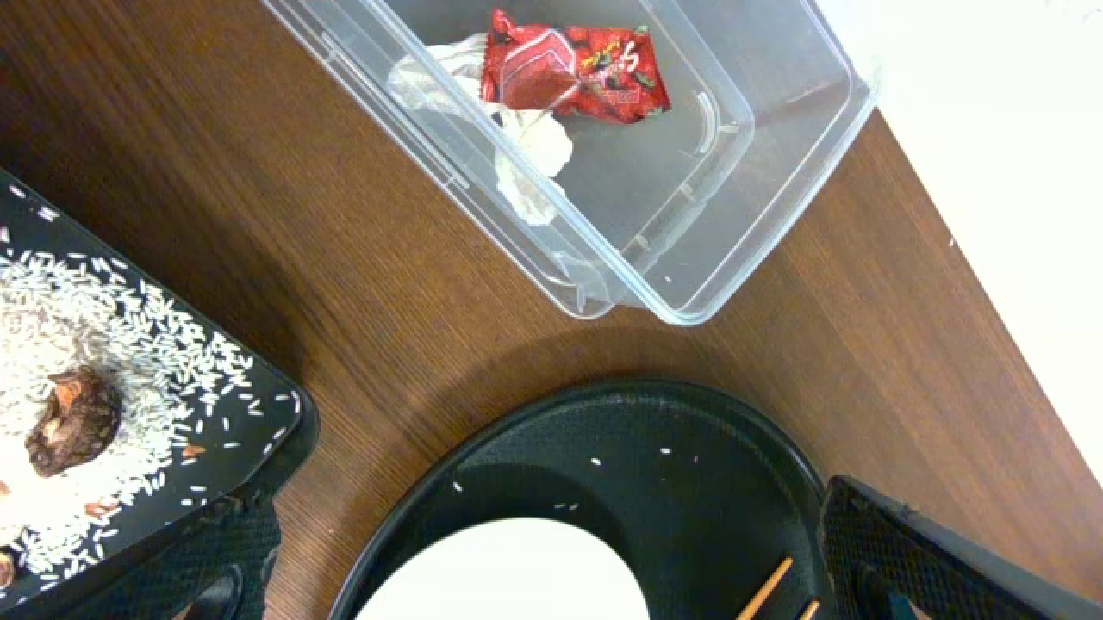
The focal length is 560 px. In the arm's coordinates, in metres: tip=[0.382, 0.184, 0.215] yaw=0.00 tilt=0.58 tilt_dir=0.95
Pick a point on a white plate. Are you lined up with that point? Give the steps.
White plate: pixel (523, 569)
Spot straight below the gripper: (405, 374)
Gap right in the picture ≈ 0.066 m
Gap up in the picture ≈ -0.115 m
Picture right, in the arm's axes = (cos(yaw), sin(yaw)) = (cos(0.00), sin(0.00)) = (1.000, 0.000)
Picture up, in the arm's axes = (-sin(yaw), cos(yaw)) = (0.000, 1.000)
Move = gap right * picture right + gap up * picture up = 0.066 * (1.000, 0.000) + (-0.115) * (0.000, 1.000) = (0.066, -0.115) m
Target = tip + move = (0.382, 0.184) + (0.066, -0.115) = (0.448, 0.069) m
Distance to move = sqrt(0.066^2 + (-0.115)^2) = 0.133 m
Lined up (within 0.02 m)? 0.133 >= 0.02, so no
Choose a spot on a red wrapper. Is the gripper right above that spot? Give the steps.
Red wrapper: pixel (576, 69)
Spot straight below the gripper: (405, 374)
Gap right in the picture ≈ 0.086 m
Gap up in the picture ≈ 0.167 m
Picture right, in the arm's axes = (cos(yaw), sin(yaw)) = (cos(0.00), sin(0.00)) = (1.000, 0.000)
Picture up, in the arm's axes = (-sin(yaw), cos(yaw)) = (0.000, 1.000)
Move = gap right * picture right + gap up * picture up = 0.086 * (1.000, 0.000) + 0.167 * (0.000, 1.000) = (0.086, 0.167) m
Target = tip + move = (0.382, 0.184) + (0.086, 0.167) = (0.468, 0.351) m
Distance to move = sqrt(0.086^2 + 0.167^2) = 0.188 m
Lined up (within 0.02 m)? 0.188 >= 0.02, so no
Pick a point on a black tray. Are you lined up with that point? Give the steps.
Black tray: pixel (181, 545)
Spot straight below the gripper: (405, 374)
Gap right in the picture ≈ -0.053 m
Gap up in the picture ≈ 0.002 m
Picture right, in the arm's axes = (cos(yaw), sin(yaw)) = (cos(0.00), sin(0.00)) = (1.000, 0.000)
Picture up, in the arm's axes = (-sin(yaw), cos(yaw)) = (0.000, 1.000)
Move = gap right * picture right + gap up * picture up = -0.053 * (1.000, 0.000) + 0.002 * (0.000, 1.000) = (-0.053, 0.002) m
Target = tip + move = (0.382, 0.184) + (-0.053, 0.002) = (0.329, 0.186) m
Distance to move = sqrt((-0.053)^2 + 0.002^2) = 0.053 m
Lined up (within 0.02 m)? 0.053 >= 0.02, so no
